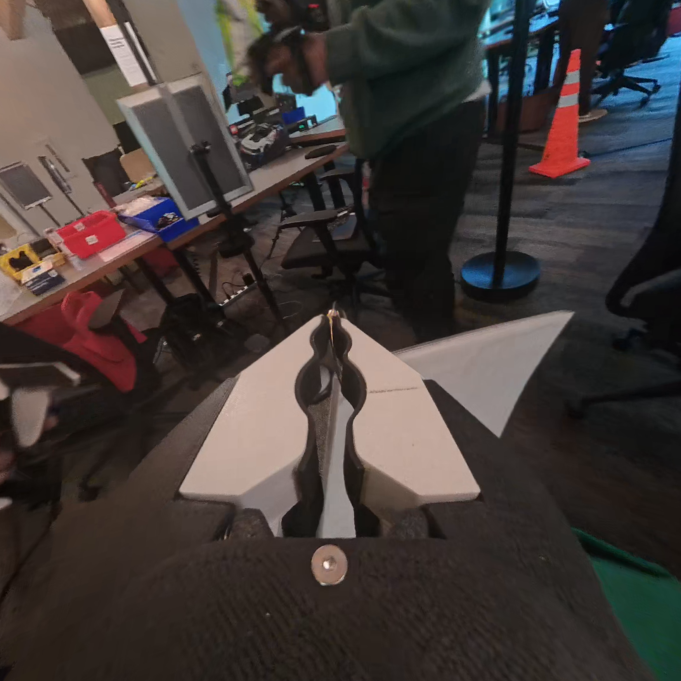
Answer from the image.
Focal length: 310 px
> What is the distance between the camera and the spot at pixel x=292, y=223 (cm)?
123
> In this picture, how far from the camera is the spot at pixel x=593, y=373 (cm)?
119
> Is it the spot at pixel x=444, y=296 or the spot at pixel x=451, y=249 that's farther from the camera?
spot at pixel x=451, y=249
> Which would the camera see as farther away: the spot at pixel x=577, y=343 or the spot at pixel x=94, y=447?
spot at pixel x=94, y=447
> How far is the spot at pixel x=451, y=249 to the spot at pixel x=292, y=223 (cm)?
126
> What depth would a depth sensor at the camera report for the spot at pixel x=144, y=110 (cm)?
81
